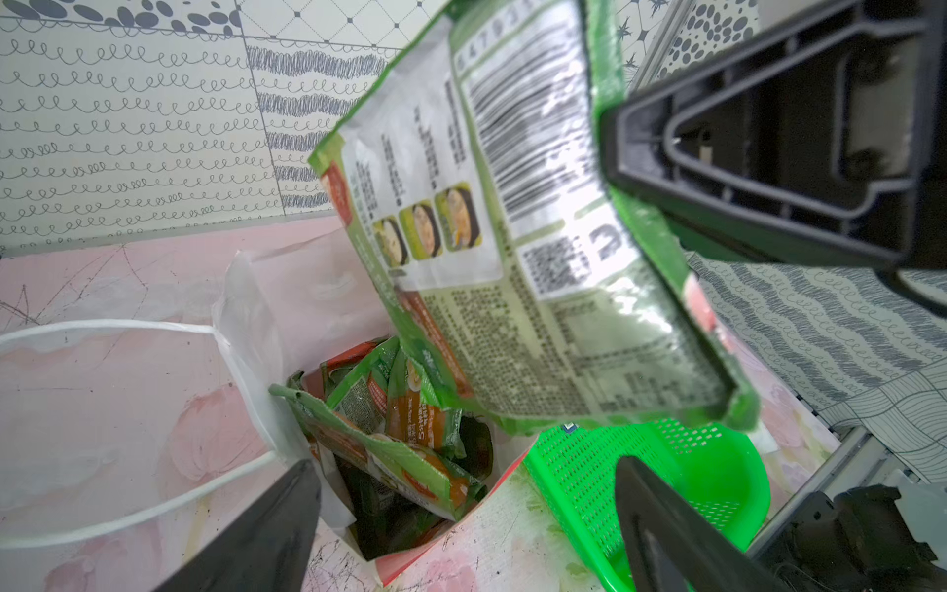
end effector centering move for the large green packet seen at (528, 272): 1 in right, then 2 in up
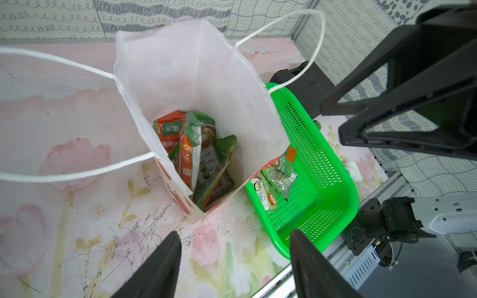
end effector centering move for the bag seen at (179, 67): 4 in left, then 3 in up
